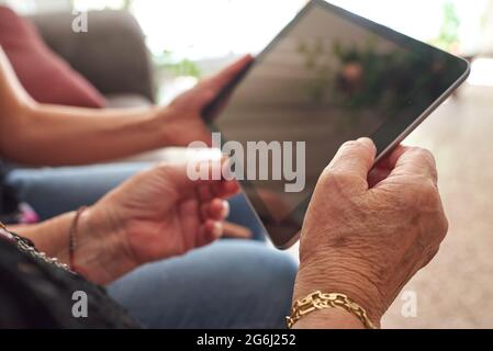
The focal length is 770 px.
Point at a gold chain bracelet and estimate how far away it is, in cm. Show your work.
Position in the image: (326, 303)
Edge pixels: (293, 306), (363, 308)
Span in the image = sqrt((363 - 293)^2 + (308 - 306)^2) = 70 px
Actual span ≈ 5.5 cm
Distance from the camera = focal length * actual span / span in the image = 770 * 5.5 / 70 = 60.5 cm
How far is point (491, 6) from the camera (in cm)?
75.0
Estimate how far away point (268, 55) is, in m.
0.86
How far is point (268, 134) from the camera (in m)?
0.80
